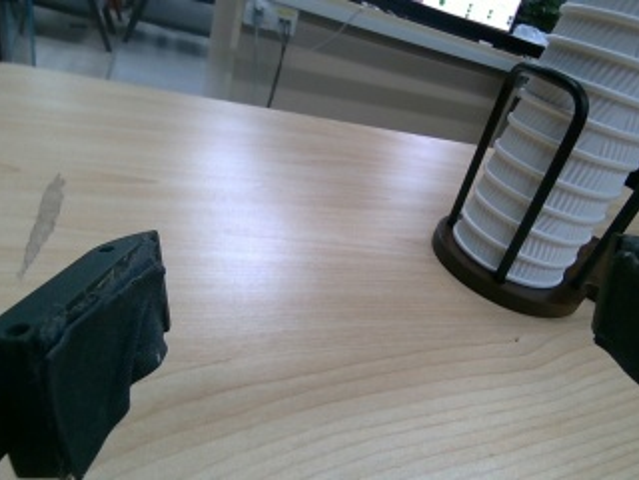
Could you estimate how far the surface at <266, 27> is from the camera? About 1.41 metres from the camera.
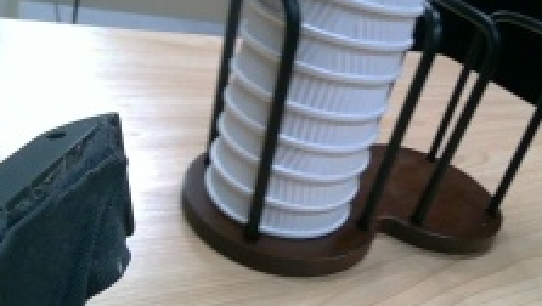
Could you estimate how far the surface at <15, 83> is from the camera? About 0.35 metres from the camera.
